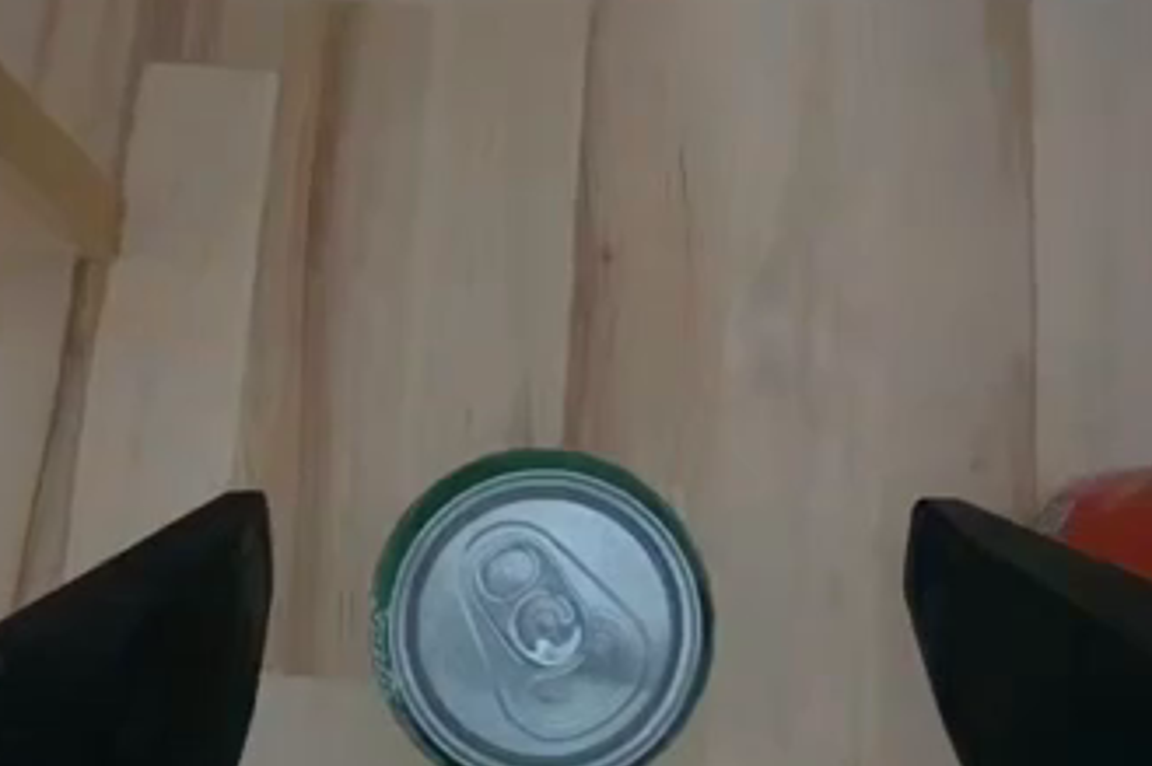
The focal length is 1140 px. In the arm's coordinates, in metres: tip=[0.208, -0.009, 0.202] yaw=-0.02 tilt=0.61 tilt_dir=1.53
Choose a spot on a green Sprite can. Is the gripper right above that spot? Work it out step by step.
Green Sprite can: at (544, 613)
Spot straight below the gripper: (569, 609)
Error right in the picture ≈ -0.004 m
Error up in the picture ≈ -0.001 m
Picture right, in the arm's axes = (cos(yaw), sin(yaw)) = (cos(-0.02), sin(-0.02)) = (1.000, -0.020)
Picture up, in the arm's axes = (-sin(yaw), cos(yaw)) = (0.020, 1.000)
Move = error right * picture right + error up * picture up = -0.004 * (1.000, -0.020) + (-0.001) * (0.020, 1.000) = (-0.004, -0.001) m
New position = tip + move = (0.208, -0.009) + (-0.004, -0.001) = (0.204, -0.010) m
Distance to move = sqrt((-0.004)^2 + (-0.001)^2) = 0.004 m
Lined up (within 0.02 m)? 0.004 < 0.02, so yes
